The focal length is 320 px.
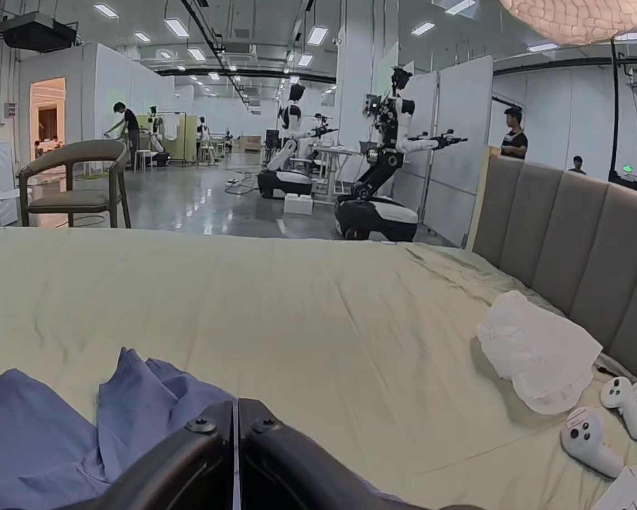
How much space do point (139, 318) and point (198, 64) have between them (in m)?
8.317

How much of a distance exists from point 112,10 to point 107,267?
8162mm

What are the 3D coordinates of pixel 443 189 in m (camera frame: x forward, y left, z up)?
(3.137, -1.308, 0.661)

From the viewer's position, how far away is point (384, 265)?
0.866 meters

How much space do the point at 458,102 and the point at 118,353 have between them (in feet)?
10.932

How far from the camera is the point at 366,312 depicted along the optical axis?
0.601m

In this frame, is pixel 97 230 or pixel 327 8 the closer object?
pixel 97 230

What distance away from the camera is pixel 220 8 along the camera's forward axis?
6.124 m

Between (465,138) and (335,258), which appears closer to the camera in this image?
(335,258)

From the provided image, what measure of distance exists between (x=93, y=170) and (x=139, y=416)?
709.8cm

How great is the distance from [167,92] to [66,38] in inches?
112.20

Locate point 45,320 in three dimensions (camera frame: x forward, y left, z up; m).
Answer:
(0.381, 0.441, -0.108)

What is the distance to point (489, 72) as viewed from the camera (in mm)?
2211

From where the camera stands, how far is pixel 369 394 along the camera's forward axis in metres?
0.395

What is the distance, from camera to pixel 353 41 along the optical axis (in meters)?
5.267

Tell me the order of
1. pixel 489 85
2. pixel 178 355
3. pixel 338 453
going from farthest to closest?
1. pixel 489 85
2. pixel 178 355
3. pixel 338 453

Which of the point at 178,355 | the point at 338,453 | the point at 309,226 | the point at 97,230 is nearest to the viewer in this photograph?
the point at 338,453

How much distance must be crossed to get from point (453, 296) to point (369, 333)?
308mm

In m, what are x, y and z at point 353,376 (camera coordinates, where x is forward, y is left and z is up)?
(0.427, -0.054, -0.167)

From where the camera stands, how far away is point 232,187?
15.113ft

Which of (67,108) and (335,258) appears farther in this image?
(67,108)

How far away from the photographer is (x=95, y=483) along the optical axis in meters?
0.190

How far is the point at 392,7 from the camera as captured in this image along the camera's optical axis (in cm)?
498.8
